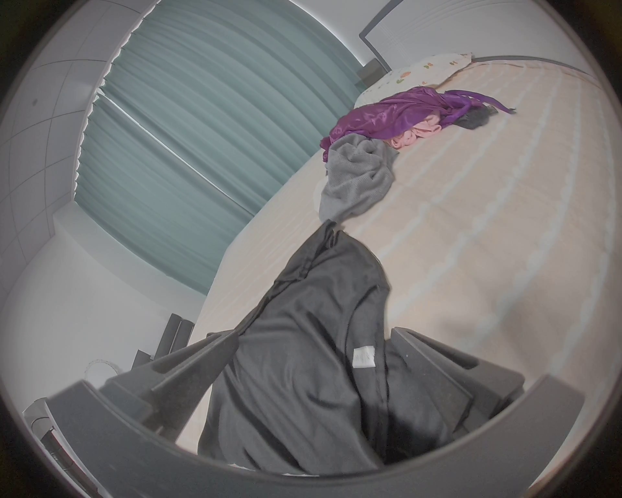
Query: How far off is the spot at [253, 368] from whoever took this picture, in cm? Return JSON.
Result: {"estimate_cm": 27.1}
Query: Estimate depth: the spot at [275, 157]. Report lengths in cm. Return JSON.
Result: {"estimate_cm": 134.9}
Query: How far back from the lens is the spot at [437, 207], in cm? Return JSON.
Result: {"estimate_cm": 19.4}
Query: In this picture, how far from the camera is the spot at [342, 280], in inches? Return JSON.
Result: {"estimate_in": 9.7}
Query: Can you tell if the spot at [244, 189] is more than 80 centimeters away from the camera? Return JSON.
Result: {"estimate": true}
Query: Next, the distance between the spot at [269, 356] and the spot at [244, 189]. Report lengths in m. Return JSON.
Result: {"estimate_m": 1.538}
